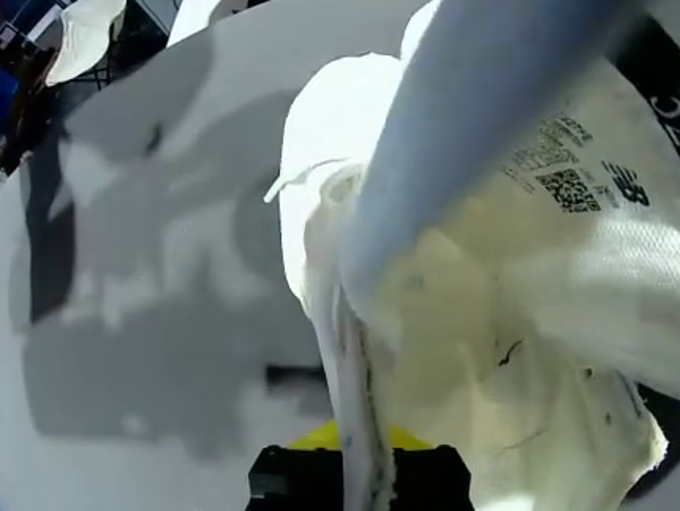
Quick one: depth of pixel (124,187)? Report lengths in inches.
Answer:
9.2 inches.
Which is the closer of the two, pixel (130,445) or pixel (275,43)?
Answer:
Pixel (130,445).
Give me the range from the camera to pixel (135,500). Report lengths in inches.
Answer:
7.0 inches.
